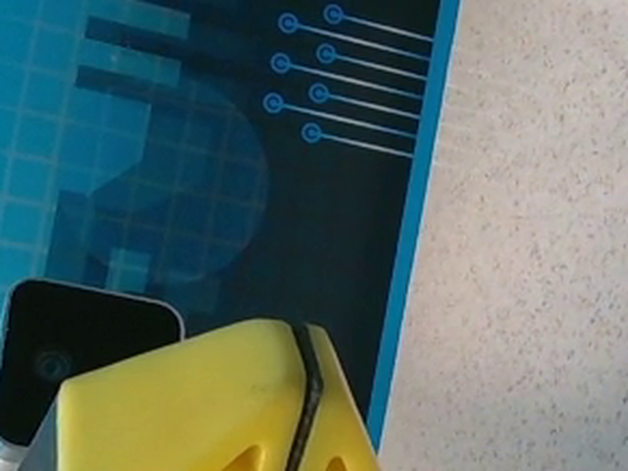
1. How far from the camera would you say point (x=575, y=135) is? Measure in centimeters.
Roughly 47.6cm from the viewpoint.
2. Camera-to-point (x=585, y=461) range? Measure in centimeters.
That's 38.7cm.
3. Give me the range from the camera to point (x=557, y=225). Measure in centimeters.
It's about 47.0cm away.
